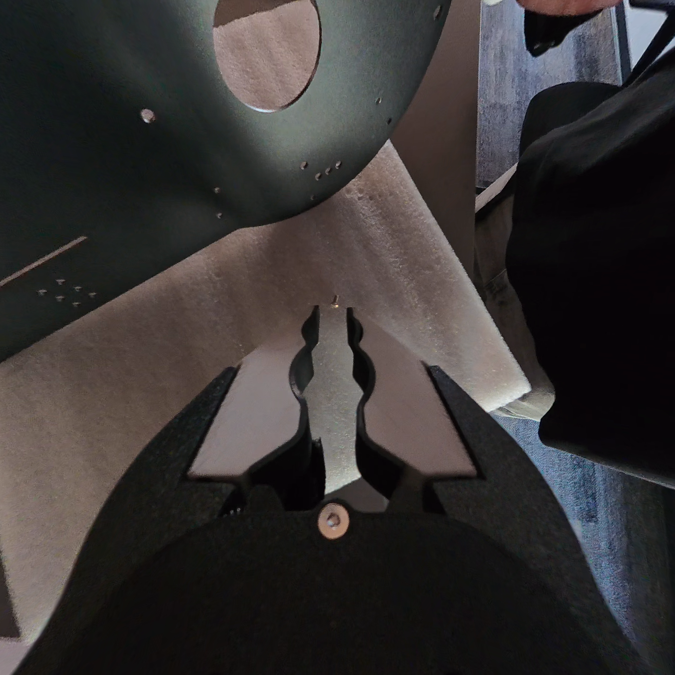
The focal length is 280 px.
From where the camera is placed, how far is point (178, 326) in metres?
0.16

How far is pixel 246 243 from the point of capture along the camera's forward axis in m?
0.17

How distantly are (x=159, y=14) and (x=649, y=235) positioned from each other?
0.945 ft

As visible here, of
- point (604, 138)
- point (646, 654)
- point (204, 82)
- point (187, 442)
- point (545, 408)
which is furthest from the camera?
point (646, 654)

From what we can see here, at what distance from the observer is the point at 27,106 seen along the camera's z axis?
0.08 m

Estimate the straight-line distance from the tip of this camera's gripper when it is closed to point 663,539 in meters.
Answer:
1.82

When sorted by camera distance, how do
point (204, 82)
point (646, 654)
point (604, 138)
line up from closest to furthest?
point (204, 82)
point (604, 138)
point (646, 654)

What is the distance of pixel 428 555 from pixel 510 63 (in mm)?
2285

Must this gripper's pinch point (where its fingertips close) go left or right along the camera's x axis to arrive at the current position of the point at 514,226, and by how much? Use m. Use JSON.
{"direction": "right", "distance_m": 0.211}

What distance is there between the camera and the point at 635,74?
0.90 m

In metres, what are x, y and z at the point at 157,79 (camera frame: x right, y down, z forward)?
(-0.058, -0.083, 0.091)

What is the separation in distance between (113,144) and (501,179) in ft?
1.61

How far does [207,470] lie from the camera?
6.4 centimetres

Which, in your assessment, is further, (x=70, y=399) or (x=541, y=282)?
(x=541, y=282)

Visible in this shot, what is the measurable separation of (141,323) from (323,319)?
10.4 centimetres

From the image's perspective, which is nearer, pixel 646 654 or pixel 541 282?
pixel 541 282

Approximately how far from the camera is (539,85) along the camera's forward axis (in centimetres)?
148.6

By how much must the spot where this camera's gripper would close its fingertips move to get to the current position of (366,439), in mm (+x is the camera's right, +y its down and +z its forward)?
(7, 40, -81)

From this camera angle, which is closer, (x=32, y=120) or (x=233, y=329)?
(x=32, y=120)

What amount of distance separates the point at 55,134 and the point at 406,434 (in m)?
0.14

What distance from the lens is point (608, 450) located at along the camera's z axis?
0.26 metres

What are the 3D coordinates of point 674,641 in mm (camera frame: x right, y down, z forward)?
(1258, 1136, 1057)

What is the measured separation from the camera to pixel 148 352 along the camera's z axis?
6.26 inches

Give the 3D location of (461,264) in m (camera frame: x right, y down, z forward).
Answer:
(0.076, -0.045, 0.174)

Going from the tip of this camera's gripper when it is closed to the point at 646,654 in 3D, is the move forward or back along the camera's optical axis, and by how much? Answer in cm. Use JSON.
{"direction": "forward", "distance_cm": 89.5}

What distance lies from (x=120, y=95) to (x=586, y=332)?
338 millimetres

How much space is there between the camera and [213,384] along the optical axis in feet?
0.28
